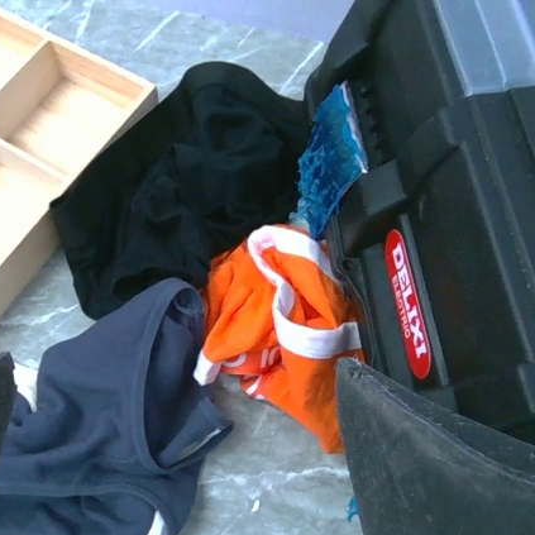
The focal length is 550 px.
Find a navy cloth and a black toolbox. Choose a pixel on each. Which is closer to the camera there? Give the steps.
Navy cloth: at (104, 452), depth ≈ 34.6 cm
Black toolbox: at (521, 239), depth ≈ 21.5 cm
Depths: 21.5 < 34.6
Closer to the camera: black toolbox
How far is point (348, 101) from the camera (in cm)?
32.0
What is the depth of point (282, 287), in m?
0.33
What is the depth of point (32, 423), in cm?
34.9
